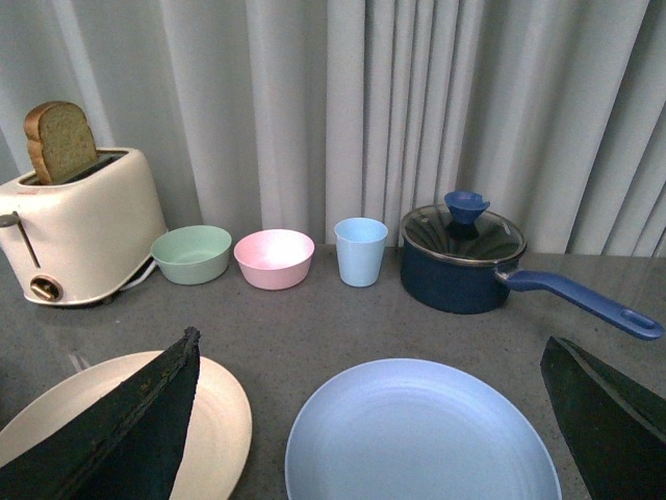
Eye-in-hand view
(1) If each half of the frame held a separate inventory, which half's inventory, left or right, would contain the cream plate seen at (224, 422)?
A) right
B) left
Solution: B) left
(2) If you cut the photo in half but wanted to keep the part of the cream plate seen at (224, 422), which half would you keep, left or right?
A) left
B) right
Solution: A) left
